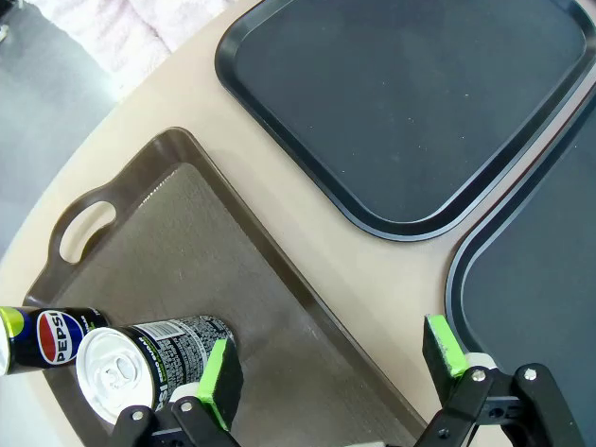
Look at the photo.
Farther one, point (193, 63) or point (299, 276)?
point (193, 63)
Farther one, point (320, 13) or point (576, 346)?
point (320, 13)
Farther one, point (25, 169) or point (73, 235)?
point (25, 169)
